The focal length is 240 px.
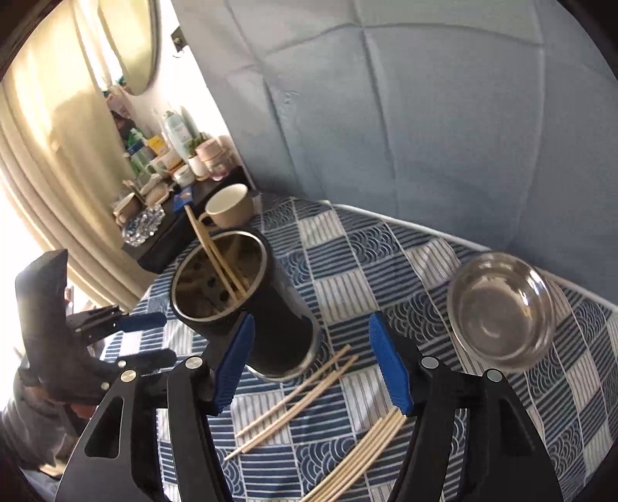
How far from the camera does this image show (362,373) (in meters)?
0.254

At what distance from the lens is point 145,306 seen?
1.398ft

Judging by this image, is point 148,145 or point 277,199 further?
point 148,145

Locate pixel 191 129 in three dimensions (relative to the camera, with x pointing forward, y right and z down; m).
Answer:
(0.555, -0.337, -0.367)

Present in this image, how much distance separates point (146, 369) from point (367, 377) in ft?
0.760

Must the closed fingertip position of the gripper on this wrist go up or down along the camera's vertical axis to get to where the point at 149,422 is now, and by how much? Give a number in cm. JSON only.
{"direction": "down", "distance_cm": 2.0}

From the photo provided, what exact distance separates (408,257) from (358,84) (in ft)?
0.848

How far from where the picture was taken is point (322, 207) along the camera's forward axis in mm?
471

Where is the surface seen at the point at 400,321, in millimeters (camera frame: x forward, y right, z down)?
(283, 118, 84)

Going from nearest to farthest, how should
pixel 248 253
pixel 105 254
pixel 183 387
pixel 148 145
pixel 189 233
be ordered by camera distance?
pixel 183 387, pixel 248 253, pixel 189 233, pixel 148 145, pixel 105 254

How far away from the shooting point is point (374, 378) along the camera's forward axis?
0.802 ft

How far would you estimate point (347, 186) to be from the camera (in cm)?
40.4

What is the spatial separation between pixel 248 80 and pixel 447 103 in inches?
12.95

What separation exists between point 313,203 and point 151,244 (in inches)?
14.87

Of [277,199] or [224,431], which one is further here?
[277,199]

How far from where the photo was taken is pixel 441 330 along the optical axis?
25.6 cm

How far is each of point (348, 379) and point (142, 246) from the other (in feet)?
1.673

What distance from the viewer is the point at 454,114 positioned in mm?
195

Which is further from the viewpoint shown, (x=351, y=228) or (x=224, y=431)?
(x=351, y=228)

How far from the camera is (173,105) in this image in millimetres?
512

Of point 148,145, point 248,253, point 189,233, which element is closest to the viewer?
point 248,253

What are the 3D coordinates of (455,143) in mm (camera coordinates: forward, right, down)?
(222, 176, -136)

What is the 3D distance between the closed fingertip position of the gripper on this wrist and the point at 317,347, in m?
0.177

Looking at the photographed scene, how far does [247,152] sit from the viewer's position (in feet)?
1.646

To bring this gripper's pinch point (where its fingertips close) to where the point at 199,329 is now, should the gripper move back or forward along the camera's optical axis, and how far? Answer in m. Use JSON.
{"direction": "forward", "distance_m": 0.046}

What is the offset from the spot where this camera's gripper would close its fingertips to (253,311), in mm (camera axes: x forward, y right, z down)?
(48, -44, 6)

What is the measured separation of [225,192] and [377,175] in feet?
1.106
